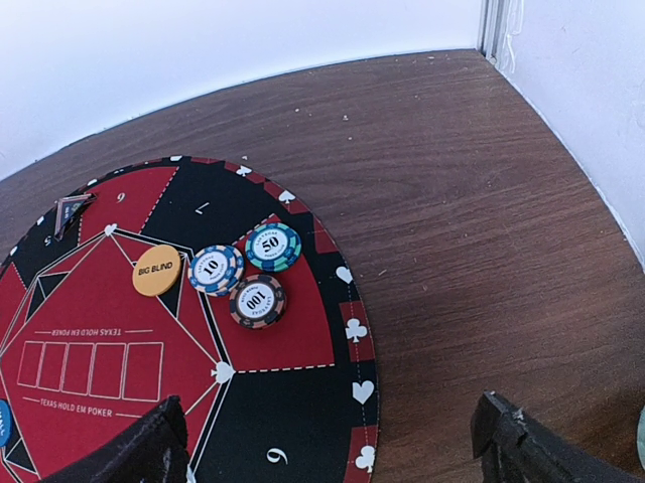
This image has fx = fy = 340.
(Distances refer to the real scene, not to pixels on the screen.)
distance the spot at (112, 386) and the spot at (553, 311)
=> 33.3 cm
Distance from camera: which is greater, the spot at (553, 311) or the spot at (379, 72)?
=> the spot at (379, 72)
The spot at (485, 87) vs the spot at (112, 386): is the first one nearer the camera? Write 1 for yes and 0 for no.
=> 0
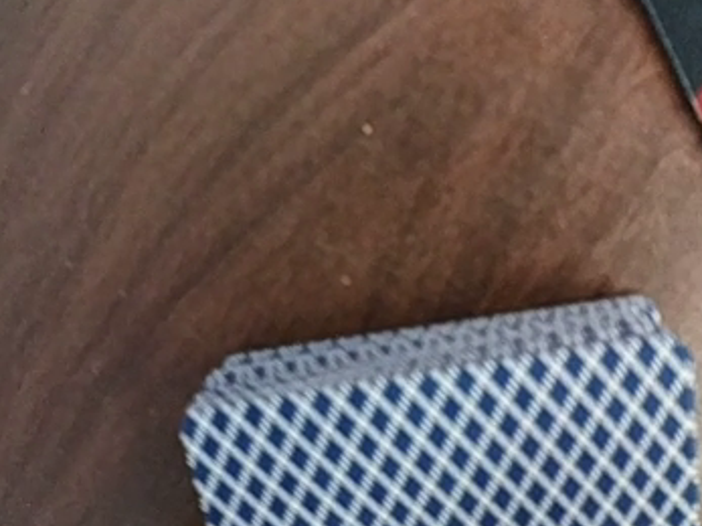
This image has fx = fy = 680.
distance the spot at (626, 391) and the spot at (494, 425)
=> 1.6 cm
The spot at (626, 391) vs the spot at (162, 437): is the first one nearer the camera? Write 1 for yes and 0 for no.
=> 1
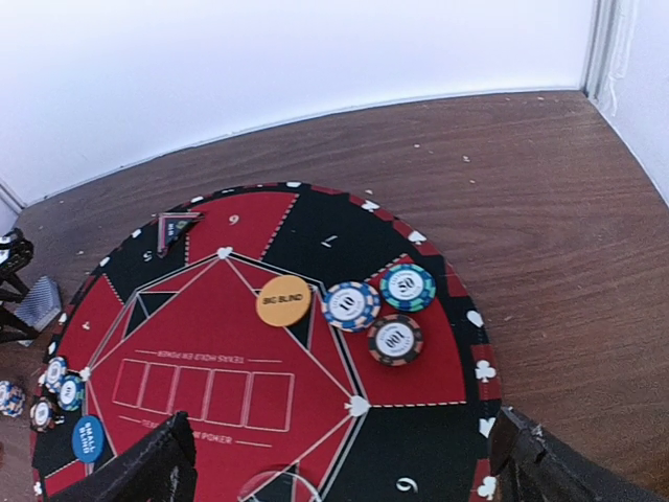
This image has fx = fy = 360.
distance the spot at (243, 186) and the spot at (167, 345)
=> 20.1 cm
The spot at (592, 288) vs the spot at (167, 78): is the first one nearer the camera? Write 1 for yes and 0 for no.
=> 1
